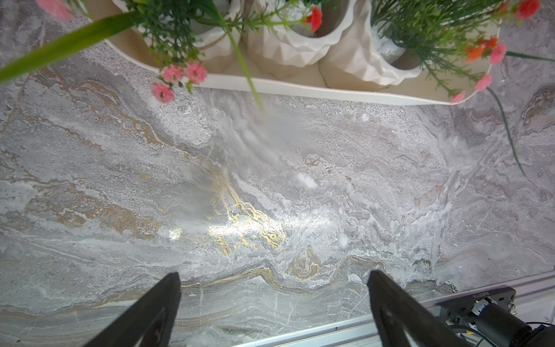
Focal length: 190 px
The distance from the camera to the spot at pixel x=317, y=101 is 24.7 centimetres.
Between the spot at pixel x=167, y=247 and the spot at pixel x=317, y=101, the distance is 24.8 centimetres.
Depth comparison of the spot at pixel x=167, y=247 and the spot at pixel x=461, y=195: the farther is the spot at pixel x=461, y=195.
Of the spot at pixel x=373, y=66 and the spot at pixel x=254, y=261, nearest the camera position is the spot at pixel x=373, y=66.
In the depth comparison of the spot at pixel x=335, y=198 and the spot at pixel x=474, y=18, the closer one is the spot at pixel x=474, y=18.
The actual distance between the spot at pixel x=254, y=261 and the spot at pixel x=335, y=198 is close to 13.9 centimetres.
